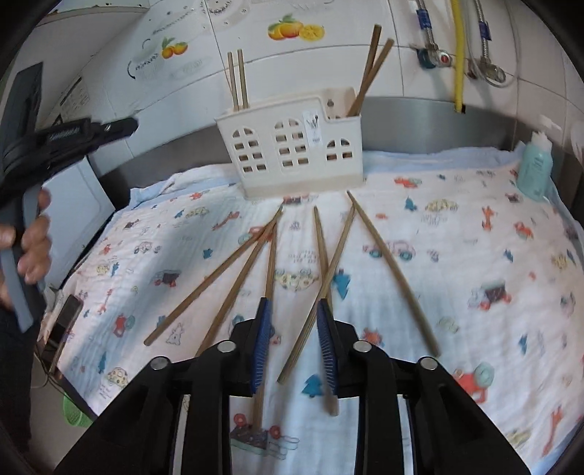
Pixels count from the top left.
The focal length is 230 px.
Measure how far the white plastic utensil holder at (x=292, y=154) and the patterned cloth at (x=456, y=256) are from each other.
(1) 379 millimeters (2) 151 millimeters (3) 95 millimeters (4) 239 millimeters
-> 4
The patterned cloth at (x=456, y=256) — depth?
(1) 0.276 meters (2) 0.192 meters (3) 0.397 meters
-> 2
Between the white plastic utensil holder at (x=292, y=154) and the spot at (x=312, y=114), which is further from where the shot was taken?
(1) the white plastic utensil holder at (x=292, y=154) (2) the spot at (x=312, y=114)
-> 1
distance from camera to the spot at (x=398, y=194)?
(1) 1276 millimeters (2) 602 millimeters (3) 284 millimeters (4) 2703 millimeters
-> 3
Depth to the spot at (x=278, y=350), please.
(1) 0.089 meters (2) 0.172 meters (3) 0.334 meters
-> 2
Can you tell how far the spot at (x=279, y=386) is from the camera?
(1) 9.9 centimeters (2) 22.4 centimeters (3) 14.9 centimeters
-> 3
